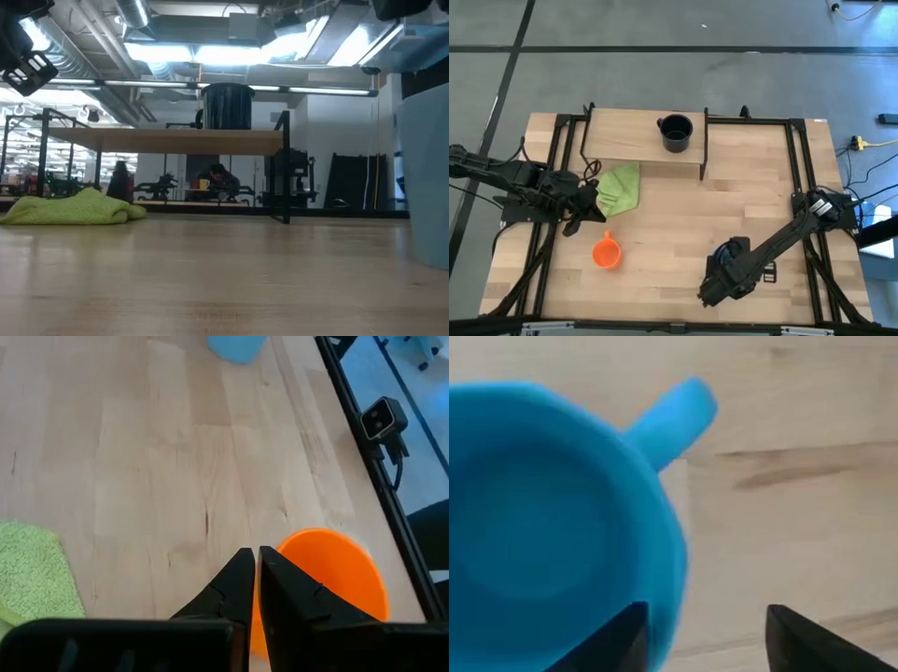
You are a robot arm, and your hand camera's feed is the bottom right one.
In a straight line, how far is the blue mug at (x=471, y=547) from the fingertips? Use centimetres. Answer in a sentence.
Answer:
Right now, the blue mug at (x=471, y=547) is 12.6 centimetres from the gripper tips.
